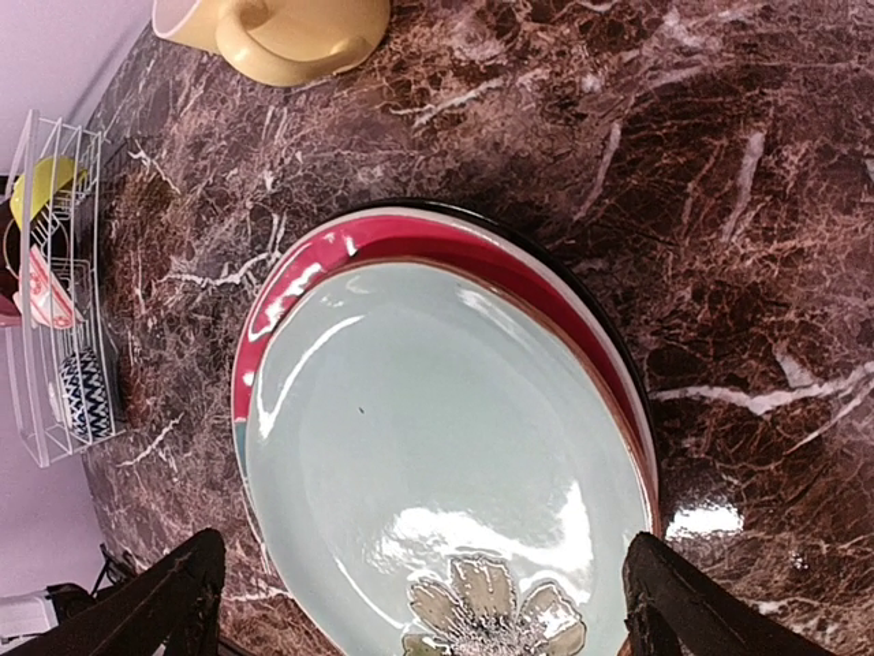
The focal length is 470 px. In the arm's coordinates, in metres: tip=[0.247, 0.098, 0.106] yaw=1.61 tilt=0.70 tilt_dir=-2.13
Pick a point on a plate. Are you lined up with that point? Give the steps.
Plate: at (434, 443)
Going straight down, the gripper lands at: (534, 477)
Error right in the picture ≈ -0.042 m
Error up in the picture ≈ 0.003 m
Picture right, in the arm's axes = (cos(yaw), sin(yaw)) = (cos(1.61), sin(1.61)) = (-0.039, 0.999)
Picture up, in the arm's axes = (-sin(yaw), cos(yaw)) = (-0.999, -0.039)
Move = error right * picture right + error up * picture up = -0.042 * (-0.039, 0.999) + 0.003 * (-0.999, -0.039) = (-0.001, -0.042) m
Target = tip + move = (0.247, 0.098) + (-0.001, -0.042) = (0.246, 0.056) m
Length of the move = sqrt((-0.001)^2 + (-0.042)^2) = 0.042 m
Lined up (within 0.02 m)? 0.042 >= 0.02, so no
